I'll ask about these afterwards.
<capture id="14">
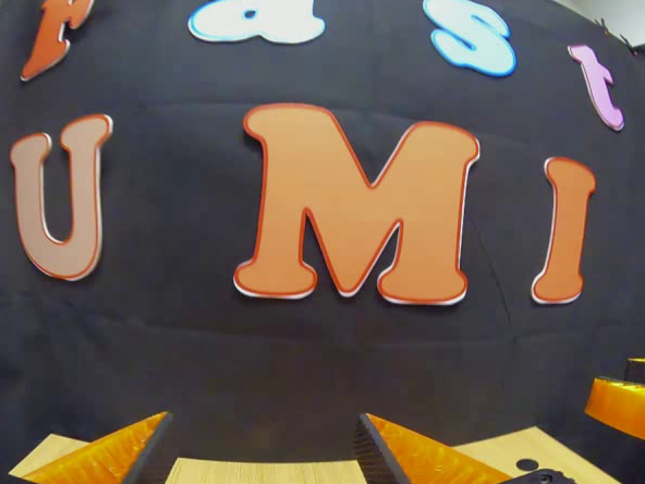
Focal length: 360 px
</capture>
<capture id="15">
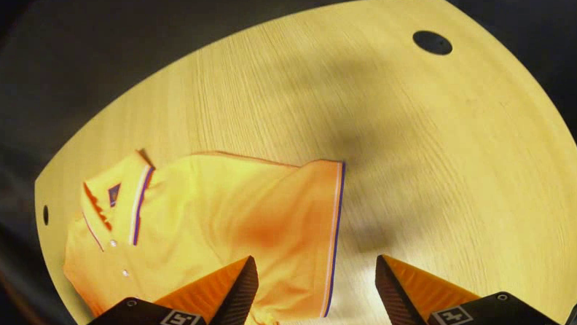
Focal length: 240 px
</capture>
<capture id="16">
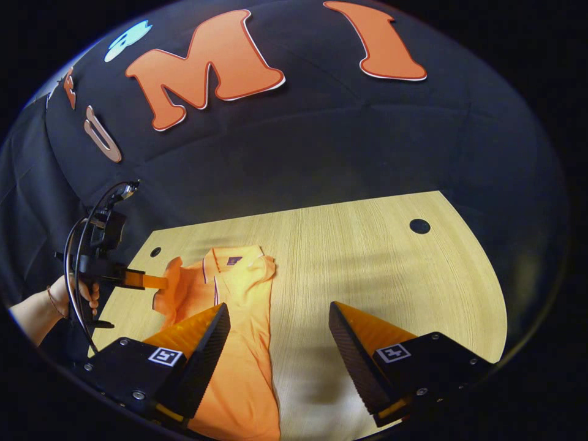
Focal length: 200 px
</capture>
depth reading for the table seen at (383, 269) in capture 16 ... 37 centimetres.
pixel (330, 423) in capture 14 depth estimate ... 54 centimetres.
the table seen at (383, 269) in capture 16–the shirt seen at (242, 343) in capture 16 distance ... 32 centimetres.
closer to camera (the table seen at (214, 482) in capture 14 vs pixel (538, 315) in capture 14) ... The table seen at (214, 482) in capture 14.
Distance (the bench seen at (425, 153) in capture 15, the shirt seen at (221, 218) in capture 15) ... 21 centimetres.
